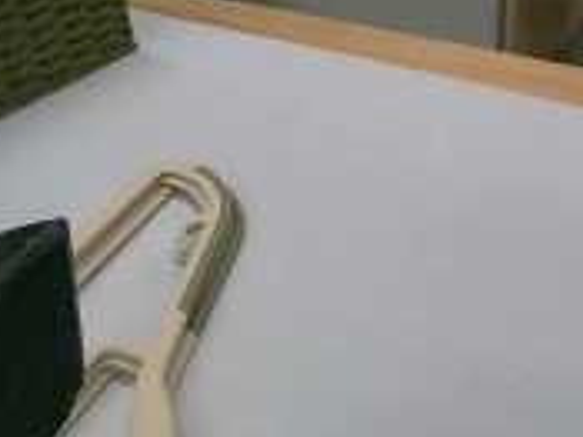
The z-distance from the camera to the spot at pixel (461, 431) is 27.0 centimetres.
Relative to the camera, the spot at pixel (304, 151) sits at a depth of 44.4 centimetres.
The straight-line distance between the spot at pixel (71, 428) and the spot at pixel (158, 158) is 20.2 centimetres.
